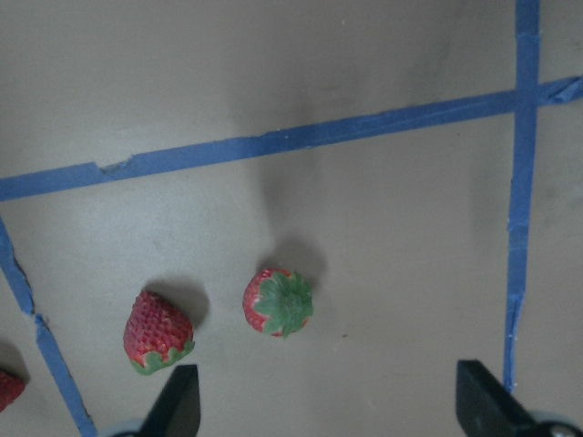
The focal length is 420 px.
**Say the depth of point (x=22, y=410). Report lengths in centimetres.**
approximately 22.8 centimetres

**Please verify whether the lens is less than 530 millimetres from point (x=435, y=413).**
yes

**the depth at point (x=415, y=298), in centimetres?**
approximately 21.7 centimetres

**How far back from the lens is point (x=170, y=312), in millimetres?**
approximately 196 millimetres

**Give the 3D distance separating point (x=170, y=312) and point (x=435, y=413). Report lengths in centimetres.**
approximately 16.5 centimetres

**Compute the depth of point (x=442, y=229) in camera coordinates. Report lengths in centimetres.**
approximately 20.3 centimetres

